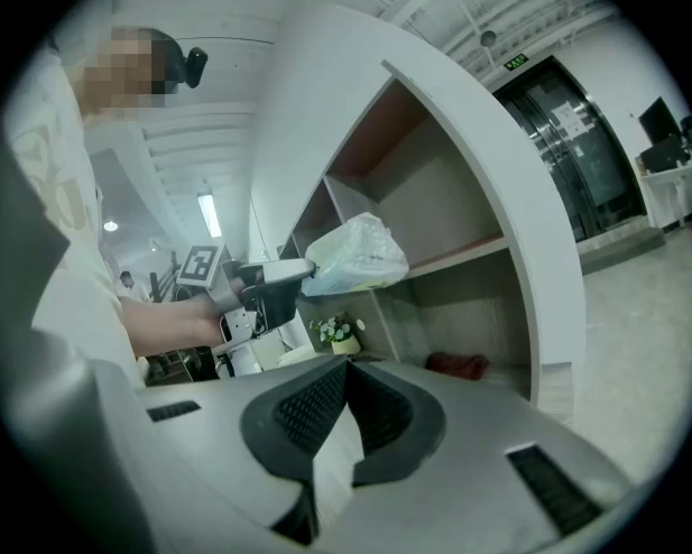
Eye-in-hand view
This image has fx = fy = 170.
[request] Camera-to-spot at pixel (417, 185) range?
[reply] Around 12.6 inches.
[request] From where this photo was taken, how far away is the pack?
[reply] Around 8.1 inches.
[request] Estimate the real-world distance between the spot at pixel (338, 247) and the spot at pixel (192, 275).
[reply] Around 7.8 inches.
